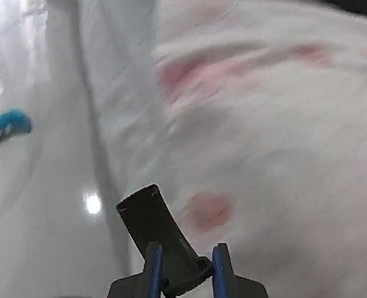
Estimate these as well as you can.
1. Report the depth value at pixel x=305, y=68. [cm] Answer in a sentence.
The z-distance from the camera to pixel x=305, y=68 is 20.0 centimeters.
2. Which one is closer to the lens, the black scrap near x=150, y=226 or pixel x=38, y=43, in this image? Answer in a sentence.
Comparing the black scrap near x=150, y=226 and pixel x=38, y=43, the smaller distance from the camera belongs to the black scrap near x=150, y=226.
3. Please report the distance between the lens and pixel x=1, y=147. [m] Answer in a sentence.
From where the picture was taken, pixel x=1, y=147 is about 0.667 meters away.
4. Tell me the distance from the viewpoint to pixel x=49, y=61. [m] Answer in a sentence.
Pixel x=49, y=61 has a depth from the camera of 0.890 meters.
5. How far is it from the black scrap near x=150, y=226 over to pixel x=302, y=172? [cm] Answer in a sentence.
Pixel x=302, y=172 lies at a distance from the black scrap near x=150, y=226 of about 7.5 centimeters.
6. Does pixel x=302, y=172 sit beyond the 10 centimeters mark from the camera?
Yes.
